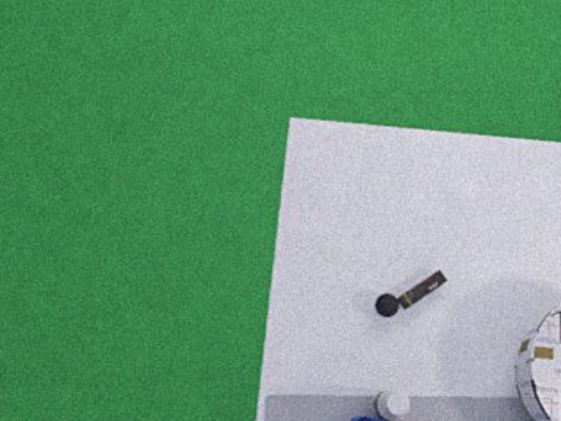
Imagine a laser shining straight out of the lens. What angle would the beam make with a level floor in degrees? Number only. 70
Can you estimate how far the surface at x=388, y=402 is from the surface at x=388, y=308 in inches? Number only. 6.9
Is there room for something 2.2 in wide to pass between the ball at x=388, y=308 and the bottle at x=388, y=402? yes
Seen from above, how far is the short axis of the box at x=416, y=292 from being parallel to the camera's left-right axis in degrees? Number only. 62
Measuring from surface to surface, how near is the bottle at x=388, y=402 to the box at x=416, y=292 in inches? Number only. 5.5
